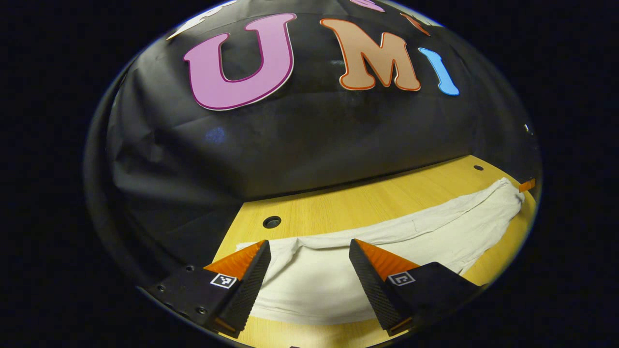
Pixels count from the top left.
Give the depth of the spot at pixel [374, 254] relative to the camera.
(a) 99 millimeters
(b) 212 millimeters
a

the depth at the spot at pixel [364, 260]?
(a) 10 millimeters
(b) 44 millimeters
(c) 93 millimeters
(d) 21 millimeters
c

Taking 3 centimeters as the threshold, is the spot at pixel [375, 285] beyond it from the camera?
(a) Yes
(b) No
a

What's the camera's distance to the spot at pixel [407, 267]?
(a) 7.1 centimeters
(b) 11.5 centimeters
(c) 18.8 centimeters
a

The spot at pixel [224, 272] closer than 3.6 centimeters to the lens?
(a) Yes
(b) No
b

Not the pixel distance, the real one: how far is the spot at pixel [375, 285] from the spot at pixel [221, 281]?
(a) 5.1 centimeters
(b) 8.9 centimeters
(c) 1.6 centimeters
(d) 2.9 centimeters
b

